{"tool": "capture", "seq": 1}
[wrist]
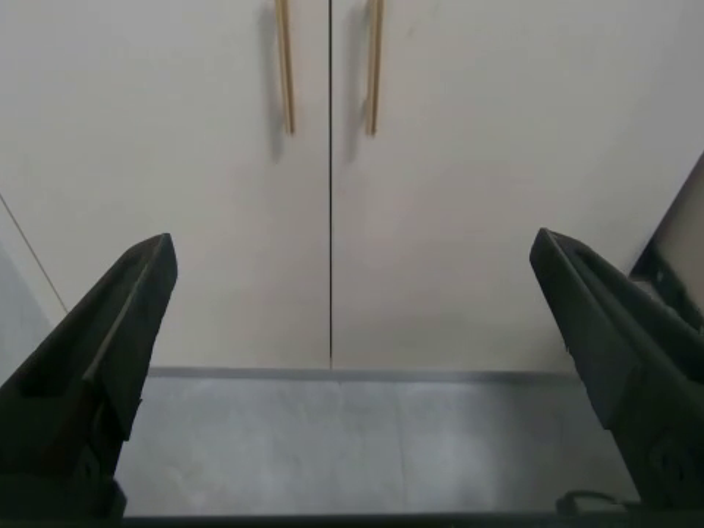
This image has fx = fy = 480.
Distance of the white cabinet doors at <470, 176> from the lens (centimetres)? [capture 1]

56.0 cm.

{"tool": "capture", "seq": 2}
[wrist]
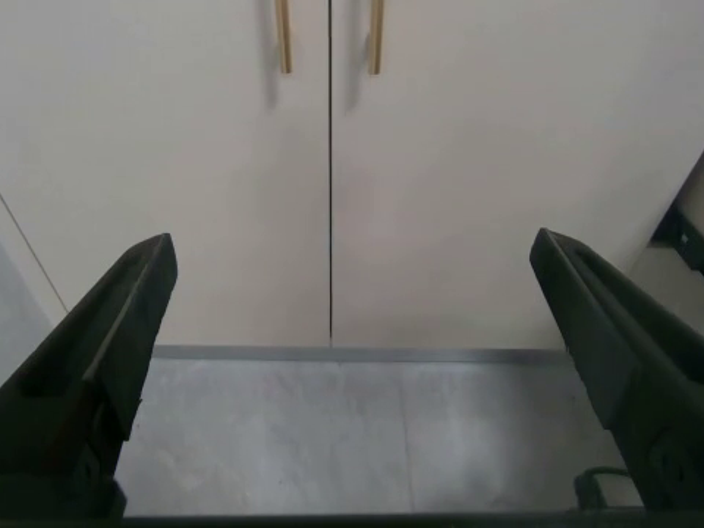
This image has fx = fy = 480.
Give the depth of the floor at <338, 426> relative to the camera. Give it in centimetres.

82.4 cm.

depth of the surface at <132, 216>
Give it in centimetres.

57.5 cm.

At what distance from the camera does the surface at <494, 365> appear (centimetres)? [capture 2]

92.1 cm.

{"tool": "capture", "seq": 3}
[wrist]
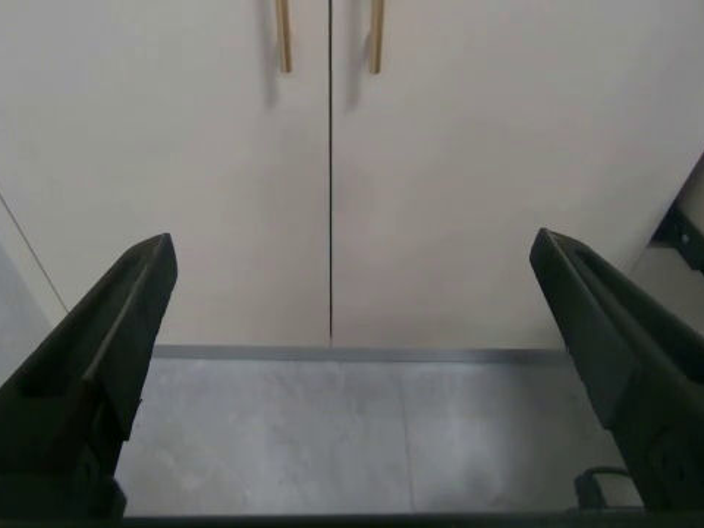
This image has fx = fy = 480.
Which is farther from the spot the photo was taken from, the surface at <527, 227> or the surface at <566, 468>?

The surface at <566, 468>.

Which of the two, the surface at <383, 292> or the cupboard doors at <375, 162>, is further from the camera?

The surface at <383, 292>.

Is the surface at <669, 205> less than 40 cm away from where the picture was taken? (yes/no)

No.

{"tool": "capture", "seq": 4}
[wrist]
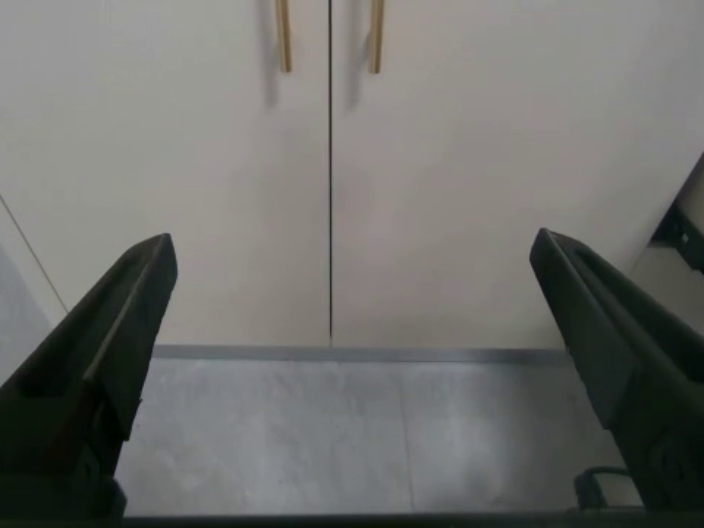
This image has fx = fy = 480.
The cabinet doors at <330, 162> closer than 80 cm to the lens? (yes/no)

Yes.

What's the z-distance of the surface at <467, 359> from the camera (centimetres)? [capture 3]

91.7 cm.

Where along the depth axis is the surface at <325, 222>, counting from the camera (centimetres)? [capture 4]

60.2 cm.

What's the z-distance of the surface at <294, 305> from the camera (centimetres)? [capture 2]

71.4 cm.

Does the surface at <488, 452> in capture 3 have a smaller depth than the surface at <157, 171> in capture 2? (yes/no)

No.

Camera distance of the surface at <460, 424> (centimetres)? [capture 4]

83.4 cm.

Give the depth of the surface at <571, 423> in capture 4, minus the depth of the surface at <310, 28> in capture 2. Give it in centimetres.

40.8 cm.

